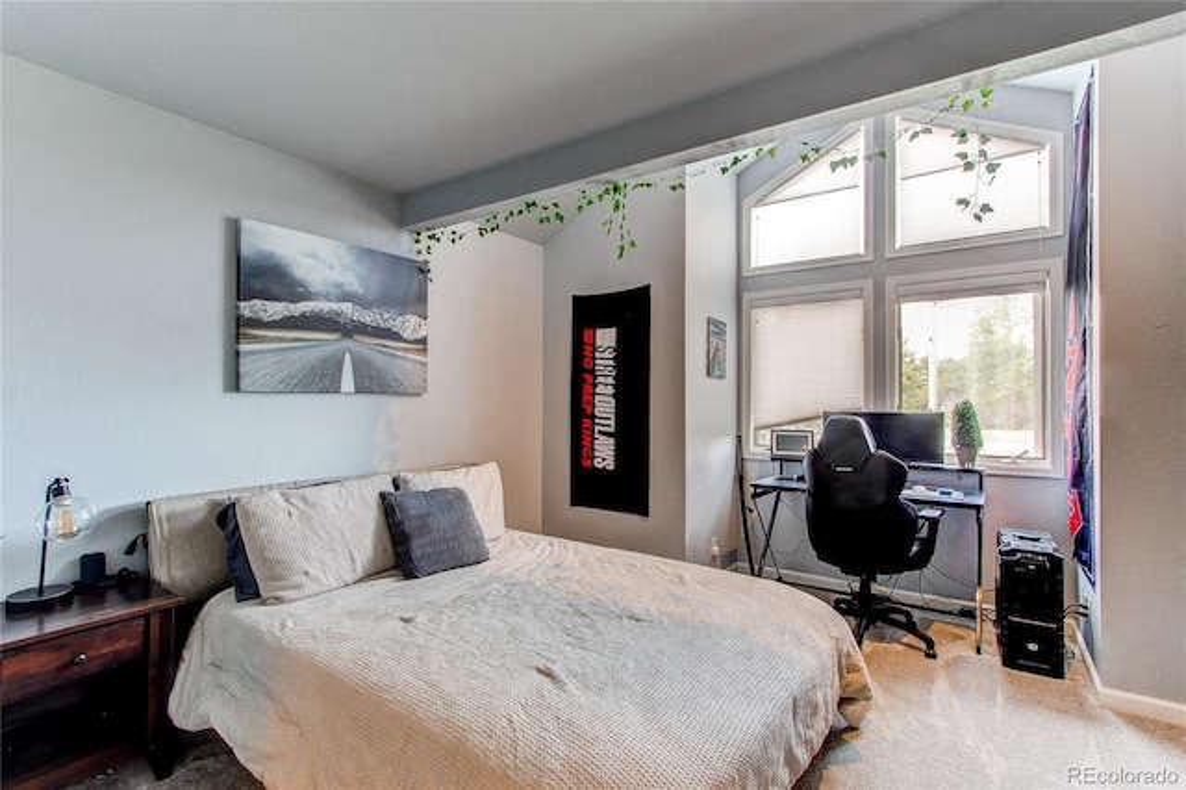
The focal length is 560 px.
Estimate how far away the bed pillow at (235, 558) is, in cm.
214.0
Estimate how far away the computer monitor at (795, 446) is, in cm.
393.8
